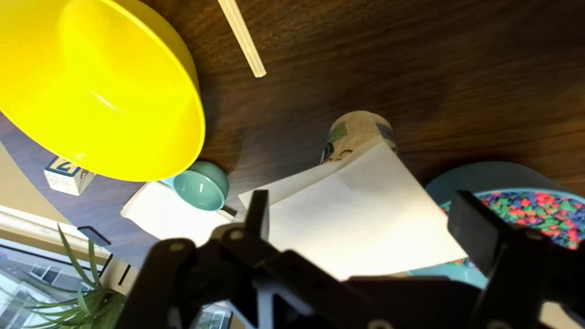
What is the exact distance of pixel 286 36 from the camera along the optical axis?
0.264m

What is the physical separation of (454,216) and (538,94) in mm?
183

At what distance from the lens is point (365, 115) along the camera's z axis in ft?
0.958

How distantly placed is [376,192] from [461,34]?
0.136m

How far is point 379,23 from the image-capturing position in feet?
0.809

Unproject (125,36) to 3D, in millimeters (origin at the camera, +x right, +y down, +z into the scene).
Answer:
(-144, -110, 285)

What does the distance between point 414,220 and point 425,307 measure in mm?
141

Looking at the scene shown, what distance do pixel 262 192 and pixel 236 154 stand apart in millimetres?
221

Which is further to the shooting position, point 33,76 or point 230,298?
point 33,76

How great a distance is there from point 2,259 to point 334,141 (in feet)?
4.377

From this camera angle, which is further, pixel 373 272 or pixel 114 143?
pixel 114 143

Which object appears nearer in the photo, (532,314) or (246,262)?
(532,314)

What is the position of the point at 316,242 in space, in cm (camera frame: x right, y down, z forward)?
(1.5, 5.5, 23.9)

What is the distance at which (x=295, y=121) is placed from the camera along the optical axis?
32.1 cm

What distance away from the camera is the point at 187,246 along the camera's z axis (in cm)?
10.7

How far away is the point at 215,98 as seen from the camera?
12.44 inches

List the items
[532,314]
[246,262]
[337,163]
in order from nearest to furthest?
[532,314]
[246,262]
[337,163]

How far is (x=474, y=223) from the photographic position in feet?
0.451

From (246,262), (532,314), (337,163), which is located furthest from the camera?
(337,163)

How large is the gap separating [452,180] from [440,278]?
23.1 centimetres

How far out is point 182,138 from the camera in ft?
1.007

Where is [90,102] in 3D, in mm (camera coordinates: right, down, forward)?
(-199, -62, 326)

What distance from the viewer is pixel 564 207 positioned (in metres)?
0.272
